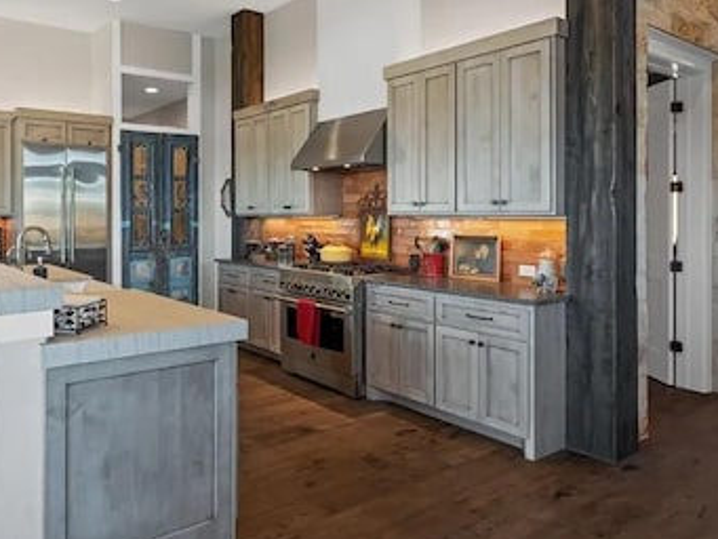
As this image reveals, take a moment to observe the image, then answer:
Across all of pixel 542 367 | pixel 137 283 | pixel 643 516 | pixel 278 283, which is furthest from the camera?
pixel 137 283

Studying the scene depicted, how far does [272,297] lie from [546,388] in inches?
112

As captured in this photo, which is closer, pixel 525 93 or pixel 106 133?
pixel 525 93

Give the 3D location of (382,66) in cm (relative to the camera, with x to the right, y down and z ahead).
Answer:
(16, -169, 519)

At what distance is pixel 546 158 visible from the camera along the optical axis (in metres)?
4.08

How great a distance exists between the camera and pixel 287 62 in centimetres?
666

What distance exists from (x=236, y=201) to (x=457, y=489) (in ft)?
14.5

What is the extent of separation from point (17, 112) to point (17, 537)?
5558 millimetres

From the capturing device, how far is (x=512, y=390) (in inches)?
156

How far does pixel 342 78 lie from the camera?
5.58 m

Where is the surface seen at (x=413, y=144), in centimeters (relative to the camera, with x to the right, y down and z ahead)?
(39, -96, 483)

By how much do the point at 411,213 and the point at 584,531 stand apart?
2.52m

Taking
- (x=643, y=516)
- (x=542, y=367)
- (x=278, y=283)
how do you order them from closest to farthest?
(x=643, y=516) < (x=542, y=367) < (x=278, y=283)

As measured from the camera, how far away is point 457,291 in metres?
4.16

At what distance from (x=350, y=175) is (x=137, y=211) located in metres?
2.65

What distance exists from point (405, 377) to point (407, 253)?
1299mm

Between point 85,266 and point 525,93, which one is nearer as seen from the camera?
point 525,93

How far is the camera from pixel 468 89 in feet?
14.6

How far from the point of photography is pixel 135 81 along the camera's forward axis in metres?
7.16

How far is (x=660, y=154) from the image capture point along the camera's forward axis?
5.53 metres

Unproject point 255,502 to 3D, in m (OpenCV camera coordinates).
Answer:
(-0.53, 1.15, 3.09)

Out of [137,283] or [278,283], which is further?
[137,283]

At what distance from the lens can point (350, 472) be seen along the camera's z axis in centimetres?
354
